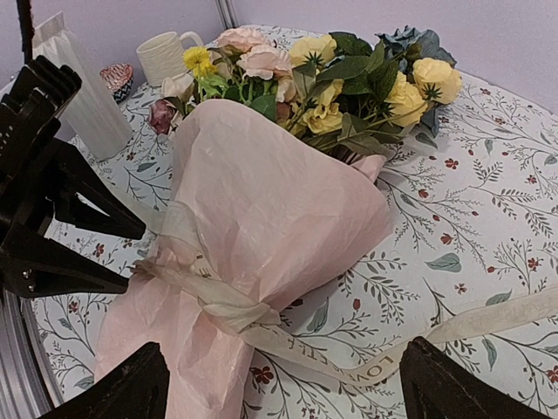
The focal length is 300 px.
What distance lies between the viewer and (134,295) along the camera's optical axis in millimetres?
197

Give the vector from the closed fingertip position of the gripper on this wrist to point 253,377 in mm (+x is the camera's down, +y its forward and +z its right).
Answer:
(81, 113, -22)

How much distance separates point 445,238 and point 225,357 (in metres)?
0.213

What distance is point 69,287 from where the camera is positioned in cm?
14.5

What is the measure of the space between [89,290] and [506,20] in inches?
22.16

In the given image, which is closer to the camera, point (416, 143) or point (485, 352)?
point (485, 352)

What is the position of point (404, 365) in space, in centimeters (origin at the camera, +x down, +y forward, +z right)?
(5.9, 9.3, 4.6)

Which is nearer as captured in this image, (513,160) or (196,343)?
(196,343)

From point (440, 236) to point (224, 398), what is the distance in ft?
0.735

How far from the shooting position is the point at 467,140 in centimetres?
31.0

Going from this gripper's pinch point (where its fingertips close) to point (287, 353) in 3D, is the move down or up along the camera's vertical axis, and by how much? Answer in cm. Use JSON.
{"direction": "down", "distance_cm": 3.3}

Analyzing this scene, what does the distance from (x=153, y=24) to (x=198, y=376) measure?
2.376 ft

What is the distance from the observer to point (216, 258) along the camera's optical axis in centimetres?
18.4

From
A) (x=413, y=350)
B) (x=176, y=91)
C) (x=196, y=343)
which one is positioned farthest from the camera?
(x=176, y=91)

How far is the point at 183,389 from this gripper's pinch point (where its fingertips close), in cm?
9.4

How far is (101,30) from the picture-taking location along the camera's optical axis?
19.26 inches

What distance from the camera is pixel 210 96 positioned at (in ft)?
1.015

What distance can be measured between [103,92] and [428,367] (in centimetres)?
47.3

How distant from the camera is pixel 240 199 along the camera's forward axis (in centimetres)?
21.7

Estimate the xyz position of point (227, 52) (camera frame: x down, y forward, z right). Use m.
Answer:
(-0.180, 0.311, -0.062)

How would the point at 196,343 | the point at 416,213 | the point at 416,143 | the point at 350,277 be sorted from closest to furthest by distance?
the point at 196,343
the point at 350,277
the point at 416,213
the point at 416,143

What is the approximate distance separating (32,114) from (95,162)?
41.5 cm

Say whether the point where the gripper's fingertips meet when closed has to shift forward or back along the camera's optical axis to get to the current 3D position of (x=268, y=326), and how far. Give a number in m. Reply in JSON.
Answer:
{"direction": "forward", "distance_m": 0.069}

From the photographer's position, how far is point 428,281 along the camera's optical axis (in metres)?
0.225

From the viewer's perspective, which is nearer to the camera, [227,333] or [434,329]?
[227,333]

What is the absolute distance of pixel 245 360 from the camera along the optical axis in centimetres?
15.5

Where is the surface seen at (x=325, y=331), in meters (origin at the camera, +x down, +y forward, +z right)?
(0.098, 0.219, 0.036)
